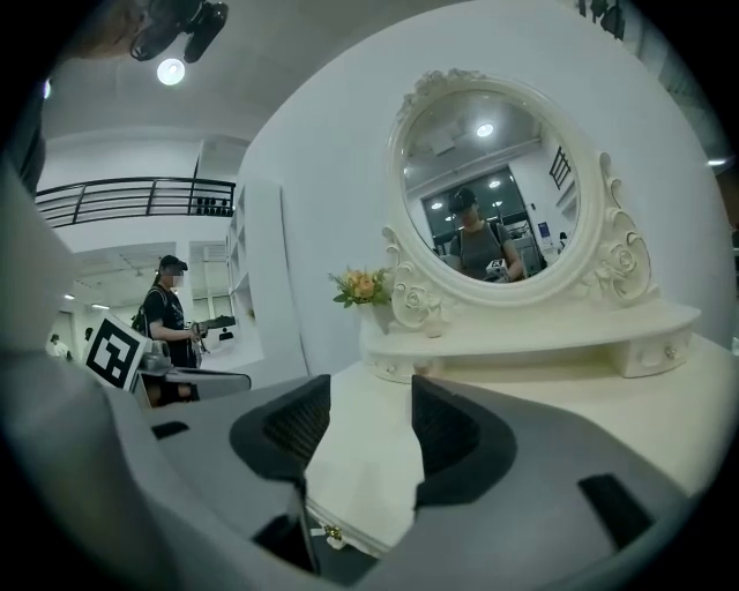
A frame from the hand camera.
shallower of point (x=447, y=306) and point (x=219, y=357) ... point (x=447, y=306)
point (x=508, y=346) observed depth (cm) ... 24
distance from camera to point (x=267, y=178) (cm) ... 127
